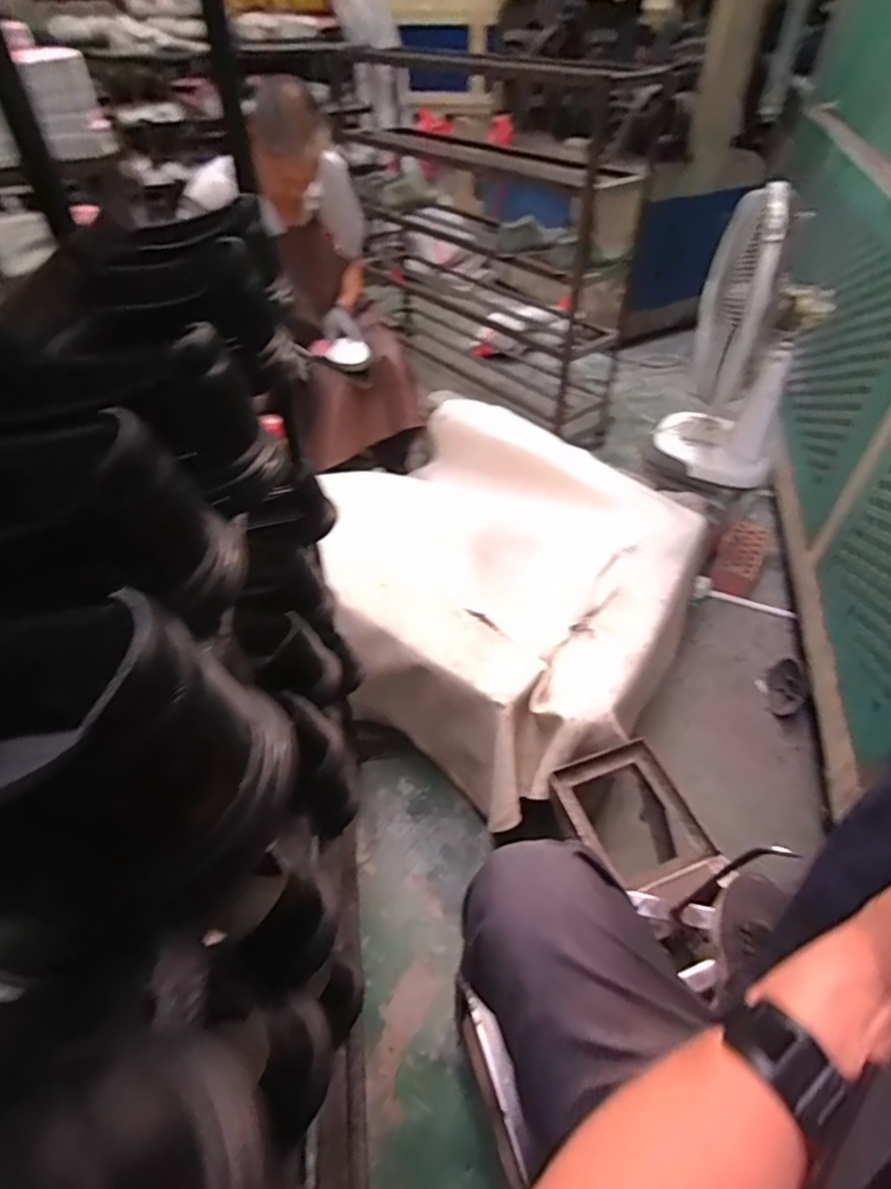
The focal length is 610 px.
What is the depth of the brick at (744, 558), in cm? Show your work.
Opposite edges: (754, 519), (726, 594)
Actual size ≈ 22.8 cm
Size in the image = √((754 - 726)² + (594 - 519)²) = 80 px
Depth = focal length × actual size / size in the image = 610 × 22.8 / 80 = 173.8 cm
